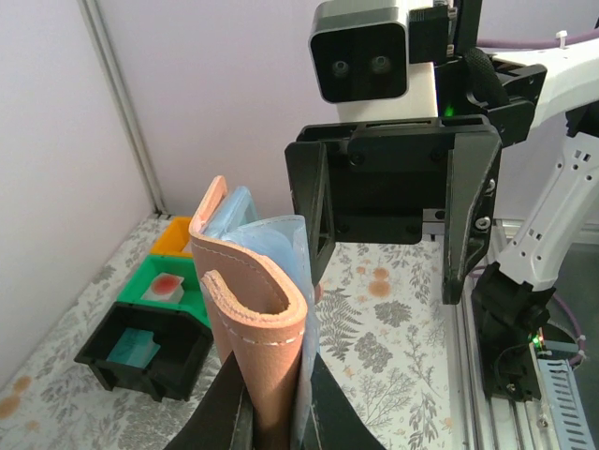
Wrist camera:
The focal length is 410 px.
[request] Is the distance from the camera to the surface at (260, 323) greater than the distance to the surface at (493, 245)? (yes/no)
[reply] no
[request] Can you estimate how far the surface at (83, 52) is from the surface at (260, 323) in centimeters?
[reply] Roughly 88.3 cm in a straight line.
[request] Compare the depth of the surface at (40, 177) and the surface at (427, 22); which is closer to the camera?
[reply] The surface at (427, 22) is closer to the camera.
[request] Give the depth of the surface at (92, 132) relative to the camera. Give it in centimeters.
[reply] Roughly 80.0 cm.
